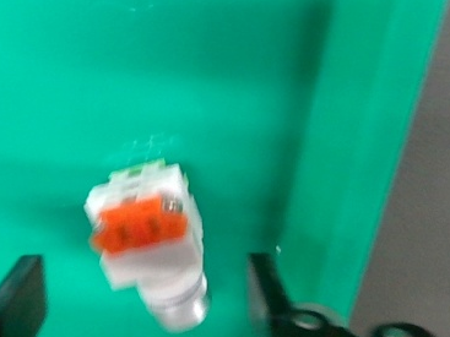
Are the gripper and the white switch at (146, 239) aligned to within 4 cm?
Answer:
Yes
